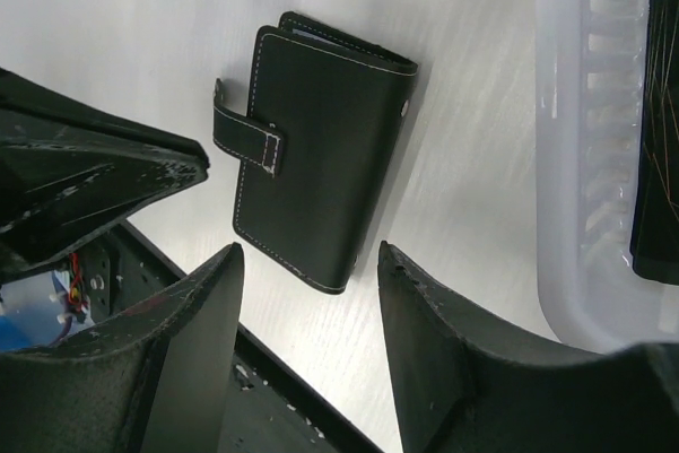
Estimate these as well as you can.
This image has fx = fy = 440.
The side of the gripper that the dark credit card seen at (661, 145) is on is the right.
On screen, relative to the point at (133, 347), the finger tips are higher.
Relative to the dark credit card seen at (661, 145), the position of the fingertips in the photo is lower.
